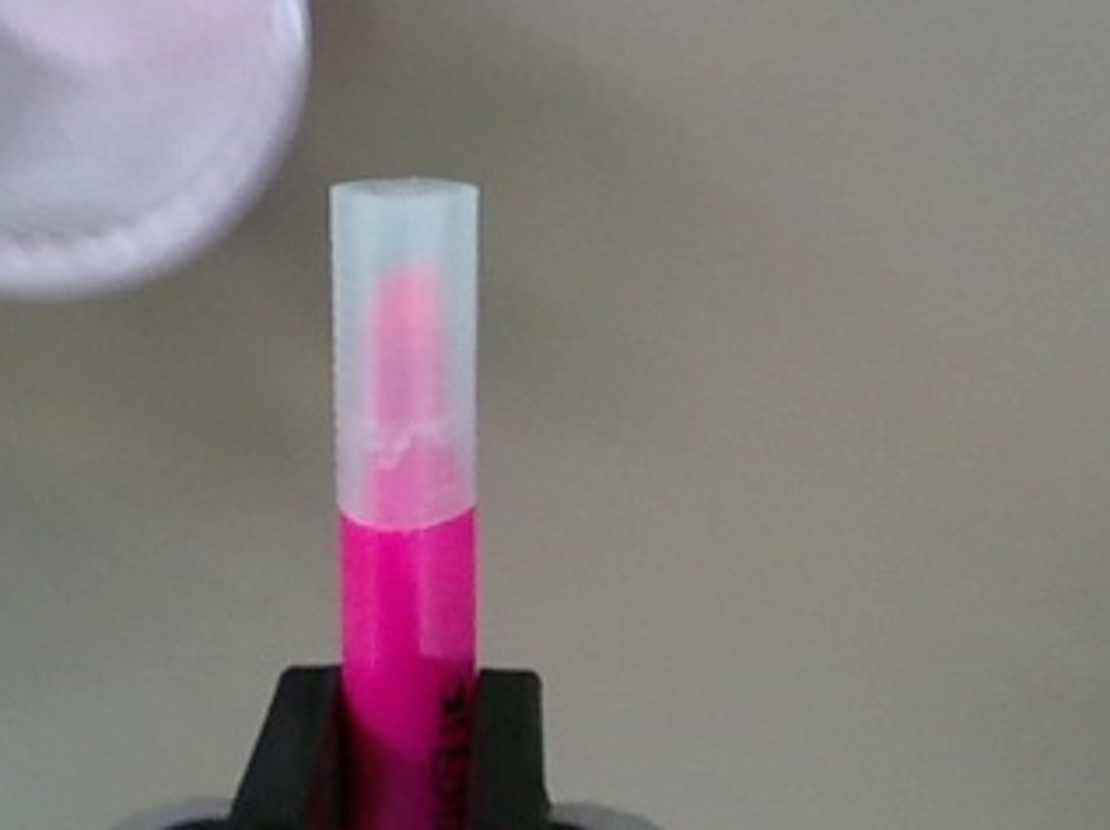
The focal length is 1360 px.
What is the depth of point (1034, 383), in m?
0.35
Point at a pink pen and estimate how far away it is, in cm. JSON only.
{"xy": [404, 239], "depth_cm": 14.0}
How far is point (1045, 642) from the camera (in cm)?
39.2
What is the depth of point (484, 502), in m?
0.36
